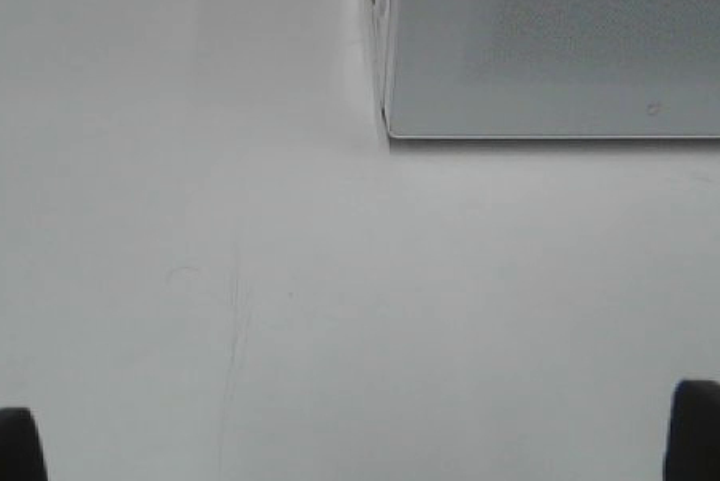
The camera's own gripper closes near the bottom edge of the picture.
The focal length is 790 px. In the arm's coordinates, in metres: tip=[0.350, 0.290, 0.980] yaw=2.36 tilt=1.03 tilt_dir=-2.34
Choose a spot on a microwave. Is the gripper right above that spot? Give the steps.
Microwave: at (620, 21)
Going straight down, the gripper lands: below the picture
Error right in the picture ≈ 0.157 m
Error up in the picture ≈ 0.357 m
Picture right, in the arm's axes = (cos(yaw), sin(yaw)) = (cos(2.36), sin(2.36)) = (-0.710, 0.704)
Picture up, in the arm's axes = (-sin(yaw), cos(yaw)) = (-0.704, -0.710)
Move = error right * picture right + error up * picture up = 0.157 * (-0.710, 0.704) + 0.357 * (-0.704, -0.710) = (-0.363, -0.143) m
Goal = tip + move = (0.350, 0.290) + (-0.363, -0.143) = (-0.013, 0.147) m
Length of the move = sqrt((-0.363)^2 + (-0.143)^2) = 0.390 m
Lined up (within 0.02 m)? 0.390 >= 0.02, so no
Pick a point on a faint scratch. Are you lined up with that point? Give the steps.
Faint scratch: at (233, 342)
Going straight down, the gripper lands: below the picture
Error right in the picture ≈ -0.068 m
Error up in the picture ≈ 0.182 m
Picture right, in the arm's axes = (cos(yaw), sin(yaw)) = (cos(2.36), sin(2.36)) = (-0.710, 0.704)
Picture up, in the arm's axes = (-sin(yaw), cos(yaw)) = (-0.704, -0.710)
Move = error right * picture right + error up * picture up = -0.068 * (-0.710, 0.704) + 0.182 * (-0.704, -0.710) = (-0.080, -0.177) m
Goal = tip + move = (0.350, 0.290) + (-0.080, -0.177) = (0.270, 0.113) m
Length of the move = sqrt((-0.080)^2 + (-0.177)^2) = 0.194 m
Lined up (within 0.02 m)? 0.194 >= 0.02, so no
